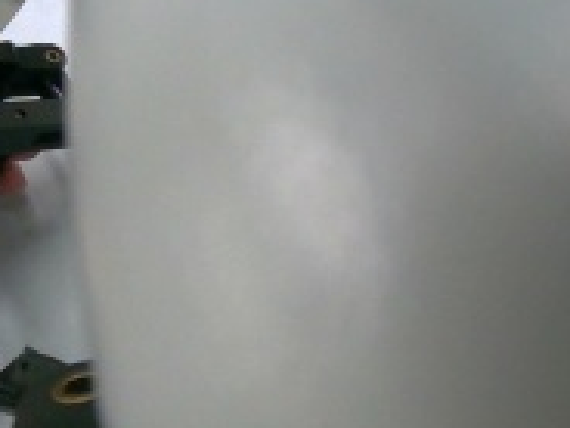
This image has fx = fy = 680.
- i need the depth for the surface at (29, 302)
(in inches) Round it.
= 10
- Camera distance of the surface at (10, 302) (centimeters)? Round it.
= 27
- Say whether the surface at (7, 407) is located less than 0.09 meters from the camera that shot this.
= no
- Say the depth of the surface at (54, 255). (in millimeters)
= 275
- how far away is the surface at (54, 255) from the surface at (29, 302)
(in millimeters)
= 20
